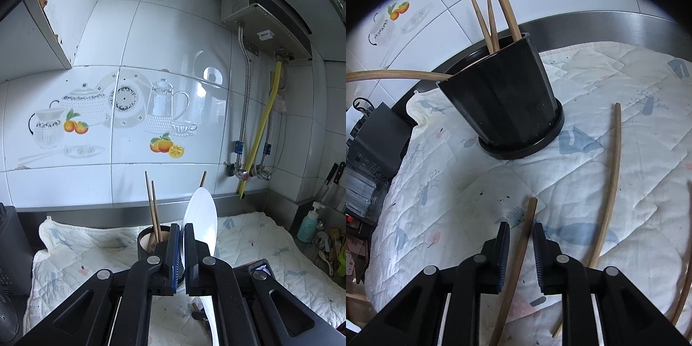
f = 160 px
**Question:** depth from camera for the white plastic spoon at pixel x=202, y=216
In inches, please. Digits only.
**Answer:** 5.9

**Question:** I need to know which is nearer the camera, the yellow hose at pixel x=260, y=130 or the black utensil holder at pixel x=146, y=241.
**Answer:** black utensil holder

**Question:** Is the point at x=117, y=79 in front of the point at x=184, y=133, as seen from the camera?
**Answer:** Yes

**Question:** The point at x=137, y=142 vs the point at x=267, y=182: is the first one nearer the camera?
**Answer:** Yes

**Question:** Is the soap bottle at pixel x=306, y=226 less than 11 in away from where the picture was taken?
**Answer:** No

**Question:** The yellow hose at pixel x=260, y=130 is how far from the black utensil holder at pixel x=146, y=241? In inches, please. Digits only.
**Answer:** 19.1

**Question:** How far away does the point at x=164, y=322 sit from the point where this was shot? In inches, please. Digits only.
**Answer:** 8.1

